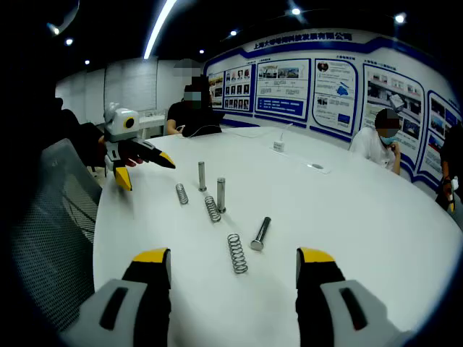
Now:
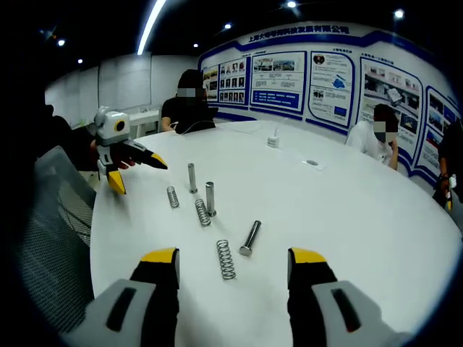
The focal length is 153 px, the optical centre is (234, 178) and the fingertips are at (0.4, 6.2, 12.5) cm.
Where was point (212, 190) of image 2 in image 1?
[223, 186]
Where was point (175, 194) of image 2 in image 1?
[184, 191]
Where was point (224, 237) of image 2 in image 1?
[235, 232]
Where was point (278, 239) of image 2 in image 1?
[287, 235]
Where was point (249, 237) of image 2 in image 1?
[260, 232]
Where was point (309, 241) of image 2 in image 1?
[315, 239]
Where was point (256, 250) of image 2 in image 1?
[267, 245]
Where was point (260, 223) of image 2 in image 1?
[269, 219]
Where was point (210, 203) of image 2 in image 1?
[221, 200]
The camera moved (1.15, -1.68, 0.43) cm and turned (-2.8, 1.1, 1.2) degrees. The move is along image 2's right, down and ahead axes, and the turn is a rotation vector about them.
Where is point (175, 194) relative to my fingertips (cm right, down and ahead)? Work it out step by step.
Same point in image 1: (184, 191)
Lens distortion: small
Corrected for the turn = (184, 191) rotated by (2.8, -1.1, -1.2) degrees = (181, 185)
Parallax in y = 185 − 194 = -9 px, too small to triangulate
Depth by eye ≈ 27.5 cm
Right of the camera ≈ -11.1 cm
Down from the camera ≈ 2.9 cm
Offset = (right, down, depth) − fingertips = (-11.1, 2.9, 27.5) − (0.4, 6.2, 12.5) = (-11.5, -3.3, 15.0) cm
If I closed now, would that point be between the fingertips? no
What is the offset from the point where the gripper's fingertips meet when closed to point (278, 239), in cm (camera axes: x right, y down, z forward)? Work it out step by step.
Same point in image 1: (287, 235)
Lens distortion: small
Corrected for the turn = (287, 235) rotated by (2.8, -1.1, -1.2) degrees = (284, 225)
Parallax in y = 225 − 239 = -14 px
Pixels from centre = 225 − 178 = 47 px
Depth = (focal length × move down − pixels from centre × move ahead) / parallax = (153 × (-1.68) − 47 × 0.43) / (-14) = (-257.04 − 20.21) / (-14) = -277.25 / (-14) = 19.8 cm
Right of the camera ≈ 6.2 cm
Down from the camera ≈ 8.6 cm
Offset = (right, down, depth) − fingertips = (6.2, 8.6, 19.8) − (0.4, 6.2, 12.5) = (5.8, 2.4, 7.3) cm
If I closed now, would that point be between the fingertips? no
